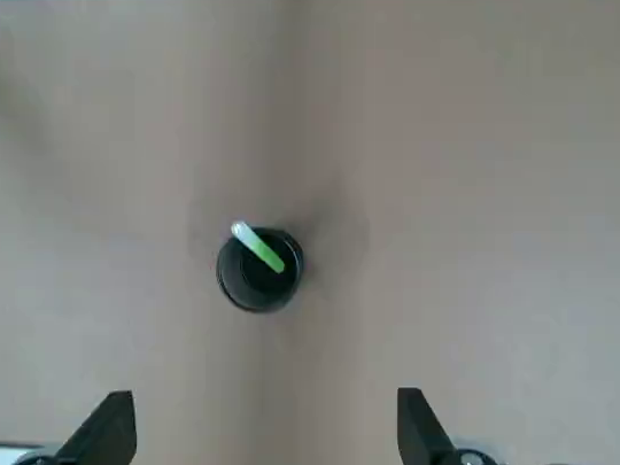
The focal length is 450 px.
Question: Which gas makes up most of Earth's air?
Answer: Nitrogen

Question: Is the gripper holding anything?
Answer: No, the gripper is open and isn't holding anything.

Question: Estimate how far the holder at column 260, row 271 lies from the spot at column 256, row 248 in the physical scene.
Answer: 8.4 cm.

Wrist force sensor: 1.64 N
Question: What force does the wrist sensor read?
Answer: The wrist sensor reads 1.64 N.

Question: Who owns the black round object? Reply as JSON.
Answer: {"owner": null, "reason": "can't tell from the photo"}

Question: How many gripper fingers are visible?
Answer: Two fingers

